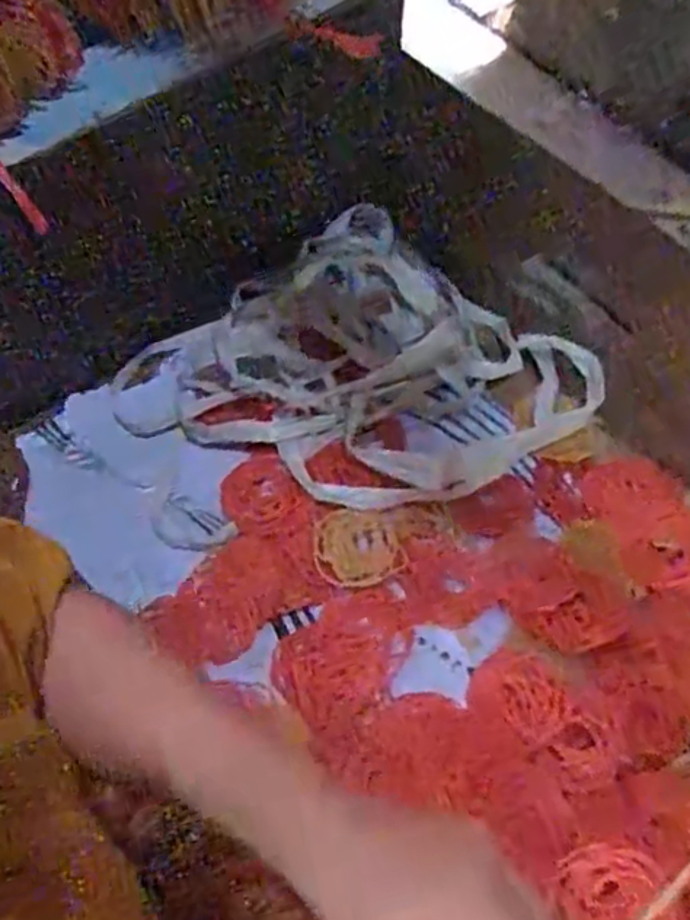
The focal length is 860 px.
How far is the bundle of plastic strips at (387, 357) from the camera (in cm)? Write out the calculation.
Endpoints: (112, 384), (604, 396)
Actual span ≈ 38.5 cm
Span in the image = √((604 - 112)² + (396 - 384)²) = 492 px
Distance = focal length × actual span / span in the image = 860 × 38.5 / 492 = 67.3 cm
